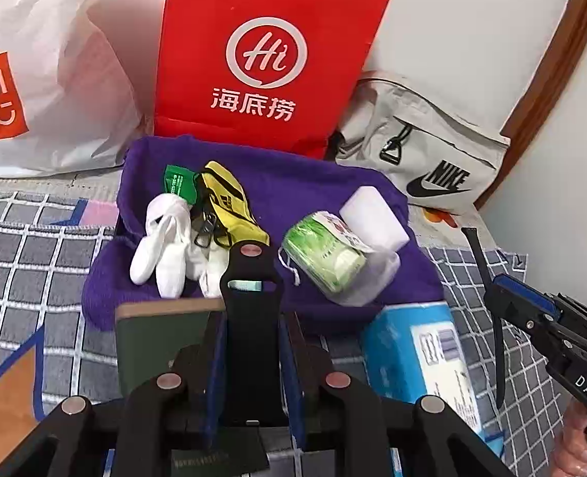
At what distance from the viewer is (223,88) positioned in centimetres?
31.4

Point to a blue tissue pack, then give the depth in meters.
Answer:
(419,347), 0.243 meters

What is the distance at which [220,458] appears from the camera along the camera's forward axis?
5.49 inches

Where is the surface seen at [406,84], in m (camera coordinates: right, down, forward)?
(0.156, -0.203, 0.363)

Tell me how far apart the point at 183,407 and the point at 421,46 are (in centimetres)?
56.5

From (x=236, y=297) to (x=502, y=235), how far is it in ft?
2.47

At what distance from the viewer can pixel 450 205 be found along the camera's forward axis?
0.50 m

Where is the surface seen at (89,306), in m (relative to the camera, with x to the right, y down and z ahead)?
(-0.153, 0.053, 0.197)

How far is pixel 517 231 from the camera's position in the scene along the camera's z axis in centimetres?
60.7

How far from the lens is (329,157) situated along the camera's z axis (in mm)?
489

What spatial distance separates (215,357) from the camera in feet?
0.29

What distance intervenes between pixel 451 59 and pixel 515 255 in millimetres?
399

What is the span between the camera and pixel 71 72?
18.9 cm

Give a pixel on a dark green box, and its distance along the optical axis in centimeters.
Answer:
(164, 336), 17.4 centimeters

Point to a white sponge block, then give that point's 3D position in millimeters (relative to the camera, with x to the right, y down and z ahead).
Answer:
(376, 214), at (96, -27, 350)

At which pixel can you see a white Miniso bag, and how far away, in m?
[22, 41], 0.137 m

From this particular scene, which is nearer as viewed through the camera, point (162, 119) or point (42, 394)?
point (42, 394)

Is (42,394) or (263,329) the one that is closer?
(263,329)

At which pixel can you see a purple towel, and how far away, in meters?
[307,189], 0.406 meters

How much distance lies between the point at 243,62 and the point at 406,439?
13.34 inches

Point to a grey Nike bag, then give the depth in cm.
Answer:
(425,143), 41.2 cm

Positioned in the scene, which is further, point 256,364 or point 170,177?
point 170,177

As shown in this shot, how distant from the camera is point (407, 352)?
237 mm
